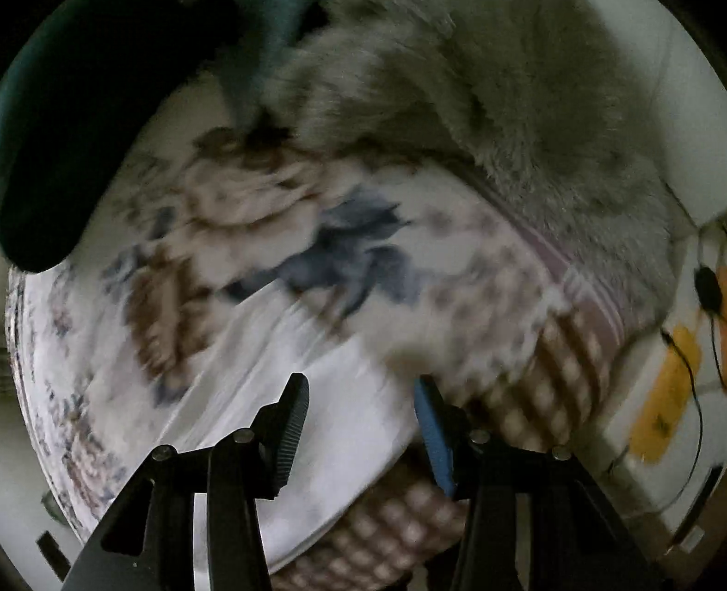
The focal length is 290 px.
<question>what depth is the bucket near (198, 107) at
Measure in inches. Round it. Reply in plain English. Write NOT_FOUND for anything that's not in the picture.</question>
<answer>NOT_FOUND</answer>
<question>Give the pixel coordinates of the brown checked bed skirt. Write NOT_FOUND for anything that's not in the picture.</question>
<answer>(539, 378)</answer>
